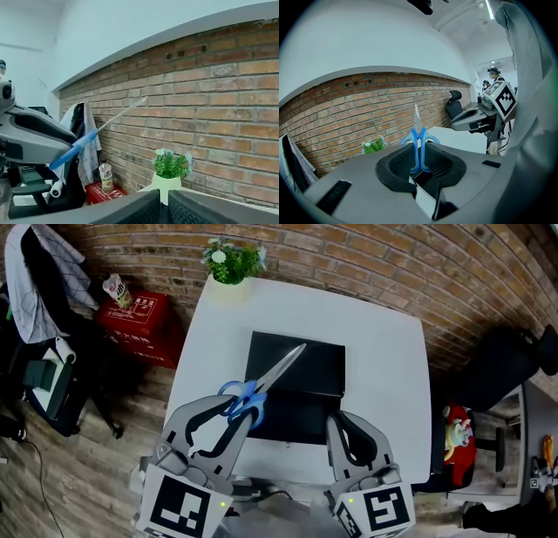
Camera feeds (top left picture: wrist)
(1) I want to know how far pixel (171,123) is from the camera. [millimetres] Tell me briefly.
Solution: The z-distance from the camera to pixel (171,123) is 710 millimetres.
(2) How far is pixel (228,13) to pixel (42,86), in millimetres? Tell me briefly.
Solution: Going straight from pixel (228,13) to pixel (42,86) covers 2834 millimetres.
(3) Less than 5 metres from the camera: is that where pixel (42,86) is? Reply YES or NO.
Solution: YES
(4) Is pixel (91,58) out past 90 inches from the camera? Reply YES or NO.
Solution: NO
